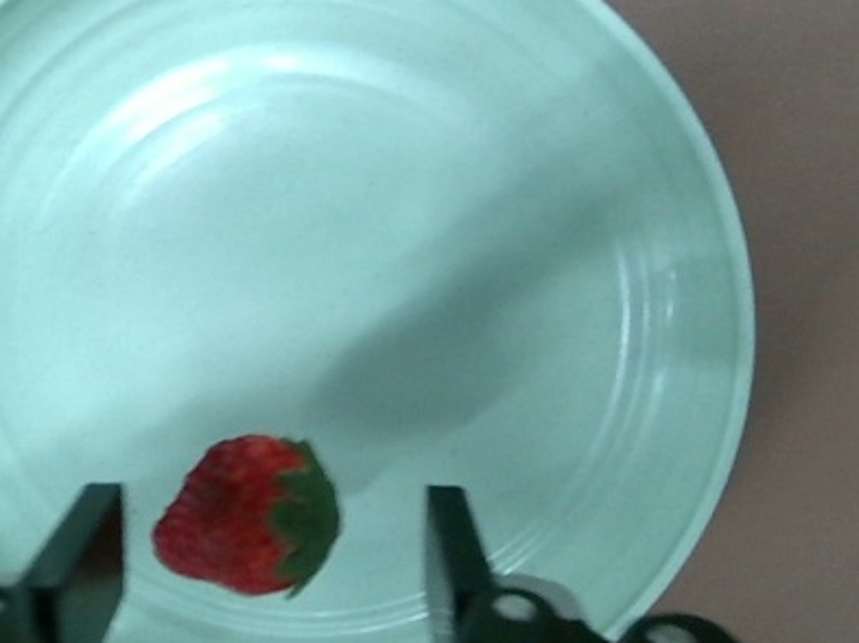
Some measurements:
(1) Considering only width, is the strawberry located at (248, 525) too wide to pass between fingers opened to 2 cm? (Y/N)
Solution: Y
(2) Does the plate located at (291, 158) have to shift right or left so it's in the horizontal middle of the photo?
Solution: right
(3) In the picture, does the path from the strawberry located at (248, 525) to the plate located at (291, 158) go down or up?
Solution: up
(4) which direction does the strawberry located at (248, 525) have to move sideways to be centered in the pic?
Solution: right
